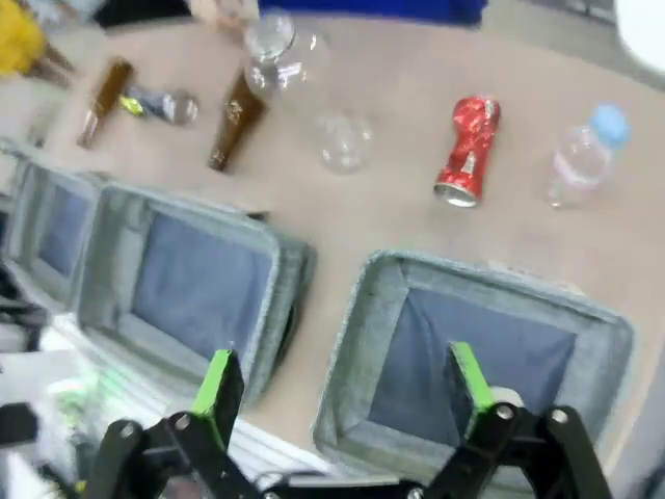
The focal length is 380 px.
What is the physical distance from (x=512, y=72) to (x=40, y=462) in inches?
55.33

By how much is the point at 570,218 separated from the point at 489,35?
271mm

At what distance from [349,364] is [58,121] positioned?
0.858m

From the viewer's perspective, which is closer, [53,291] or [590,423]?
[590,423]

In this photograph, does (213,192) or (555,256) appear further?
(213,192)

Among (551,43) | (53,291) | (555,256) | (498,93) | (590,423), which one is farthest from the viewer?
(551,43)

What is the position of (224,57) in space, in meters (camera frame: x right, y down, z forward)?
(-0.180, -0.331, 0.549)

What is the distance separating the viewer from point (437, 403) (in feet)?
1.267

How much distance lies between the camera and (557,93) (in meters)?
0.390

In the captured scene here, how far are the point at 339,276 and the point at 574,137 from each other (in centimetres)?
29.4

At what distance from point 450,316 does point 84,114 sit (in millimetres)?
808

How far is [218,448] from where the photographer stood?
84 millimetres

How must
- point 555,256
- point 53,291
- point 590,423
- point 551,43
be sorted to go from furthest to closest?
point 551,43 → point 53,291 → point 555,256 → point 590,423

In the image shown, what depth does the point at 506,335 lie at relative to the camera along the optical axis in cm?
37.3

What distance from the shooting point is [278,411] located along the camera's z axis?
1.446ft

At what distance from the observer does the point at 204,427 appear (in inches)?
3.60

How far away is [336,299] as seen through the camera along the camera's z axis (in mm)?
440

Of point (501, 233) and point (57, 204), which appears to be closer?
point (501, 233)

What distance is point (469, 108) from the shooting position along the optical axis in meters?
0.385

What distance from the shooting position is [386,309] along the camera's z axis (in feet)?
1.344

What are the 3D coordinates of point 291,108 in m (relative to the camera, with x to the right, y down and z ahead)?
(-0.038, -0.133, 0.320)

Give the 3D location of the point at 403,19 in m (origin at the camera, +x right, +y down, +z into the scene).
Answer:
(0.102, -0.346, 0.467)

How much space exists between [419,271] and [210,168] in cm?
33.0
